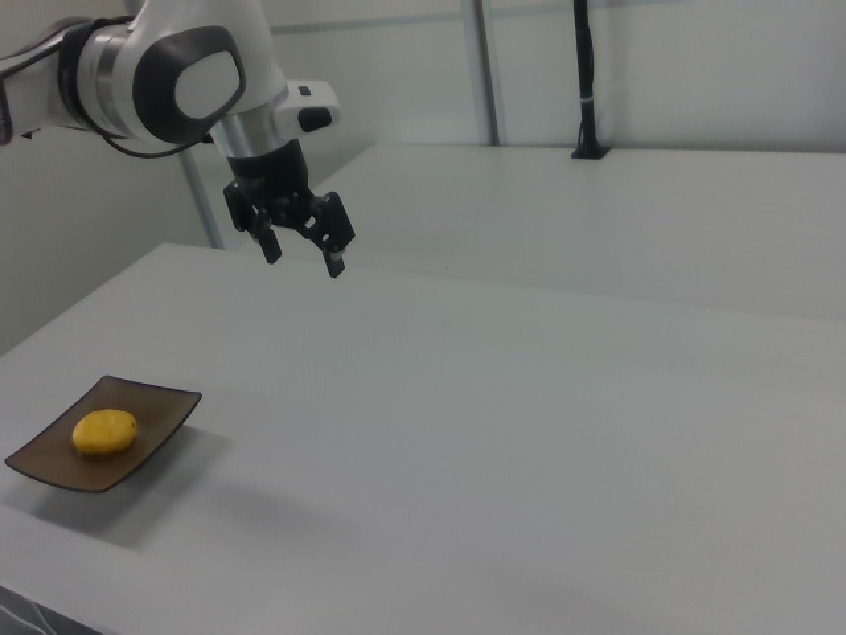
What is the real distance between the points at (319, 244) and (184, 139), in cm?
20.9
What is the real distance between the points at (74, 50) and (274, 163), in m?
0.202
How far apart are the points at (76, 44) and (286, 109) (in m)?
0.188
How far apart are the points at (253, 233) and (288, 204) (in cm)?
8.7
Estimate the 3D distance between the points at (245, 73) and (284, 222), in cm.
18.6
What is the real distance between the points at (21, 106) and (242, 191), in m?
0.221
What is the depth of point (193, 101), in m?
0.670
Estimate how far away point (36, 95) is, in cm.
68.6
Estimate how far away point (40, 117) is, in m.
0.694
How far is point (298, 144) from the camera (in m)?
0.821
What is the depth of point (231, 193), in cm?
88.1
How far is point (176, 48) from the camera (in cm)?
65.6
